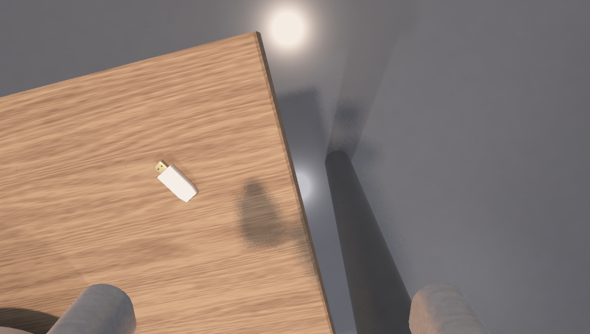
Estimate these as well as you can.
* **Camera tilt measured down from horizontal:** 71°
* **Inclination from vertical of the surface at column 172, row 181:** 90°
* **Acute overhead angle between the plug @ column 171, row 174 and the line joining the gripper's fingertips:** 48°
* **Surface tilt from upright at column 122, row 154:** 90°
